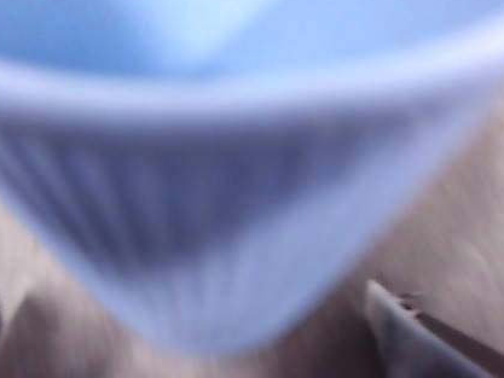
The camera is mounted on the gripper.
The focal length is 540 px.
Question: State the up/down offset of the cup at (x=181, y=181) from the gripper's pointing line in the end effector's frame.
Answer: The cup at (x=181, y=181) is 5.2 centimetres up.

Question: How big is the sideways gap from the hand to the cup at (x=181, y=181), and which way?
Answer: 0.2 centimetres to the left, more or less.

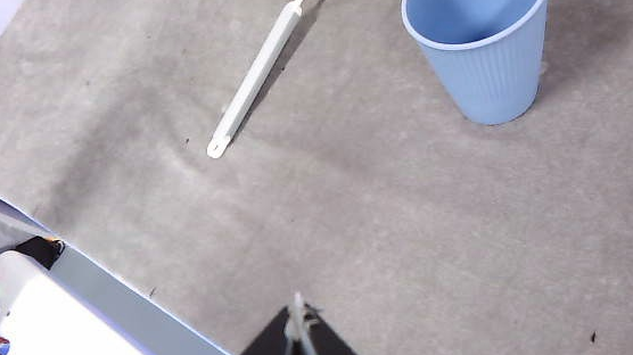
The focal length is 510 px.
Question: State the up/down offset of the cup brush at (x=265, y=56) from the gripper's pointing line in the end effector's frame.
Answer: The cup brush at (x=265, y=56) is 4.1 centimetres up.

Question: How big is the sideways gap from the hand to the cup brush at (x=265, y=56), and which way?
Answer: 3.1 centimetres to the left, more or less.

